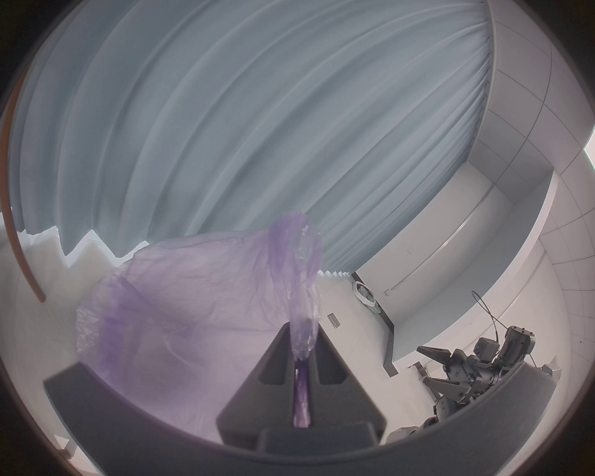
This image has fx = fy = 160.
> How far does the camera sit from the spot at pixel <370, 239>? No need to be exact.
approximately 1.49 metres
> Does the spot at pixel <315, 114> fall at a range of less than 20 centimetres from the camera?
no
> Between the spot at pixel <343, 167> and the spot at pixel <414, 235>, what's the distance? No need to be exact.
approximately 1.99 metres
